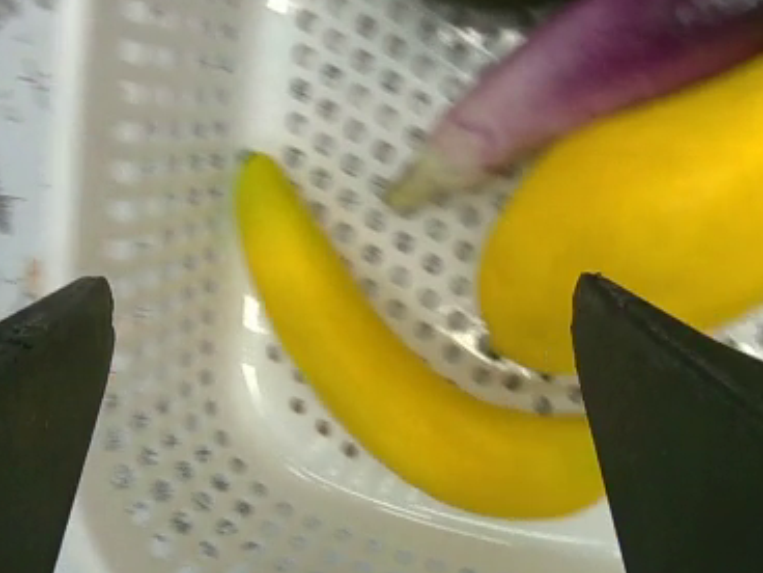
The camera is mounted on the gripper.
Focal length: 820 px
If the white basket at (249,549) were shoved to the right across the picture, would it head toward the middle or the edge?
the middle
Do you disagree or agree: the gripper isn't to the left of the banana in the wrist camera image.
disagree
